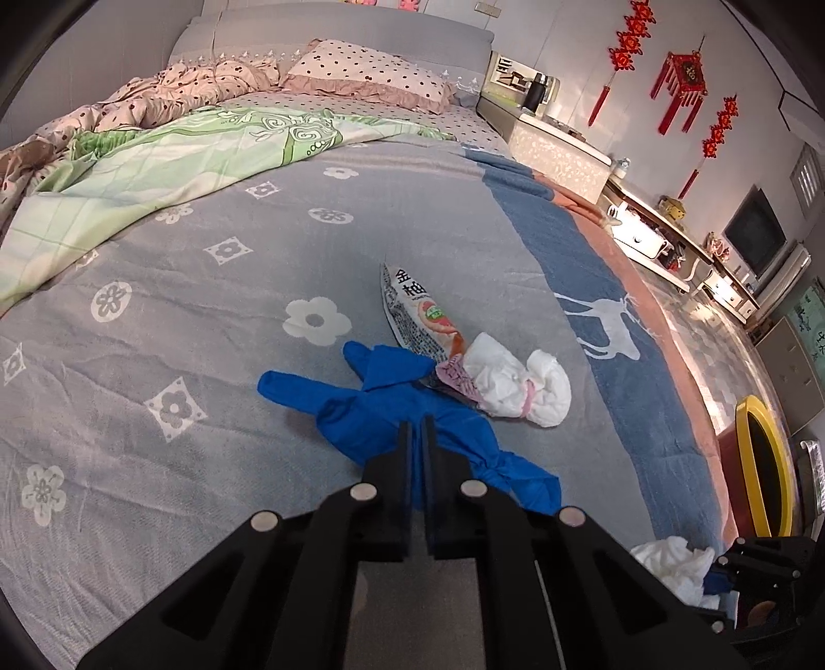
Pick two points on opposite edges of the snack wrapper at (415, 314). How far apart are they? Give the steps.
Actual size ≈ 3.6 cm
Edges: (393, 332), (433, 300)
Apparent size = √((433 − 393)² + (332 − 300)²) = 51 px
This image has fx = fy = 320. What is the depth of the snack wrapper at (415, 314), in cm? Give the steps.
Depth = focal length × actual size / apparent size = 320 × 3.6 / 51 = 22.6 cm
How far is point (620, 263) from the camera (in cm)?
38.8
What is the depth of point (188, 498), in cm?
12.1
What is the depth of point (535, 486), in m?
0.13
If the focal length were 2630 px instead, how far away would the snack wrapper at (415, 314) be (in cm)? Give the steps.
Depth = focal length × actual size / apparent size = 2630 × 3.6 / 51 = 185.6 cm
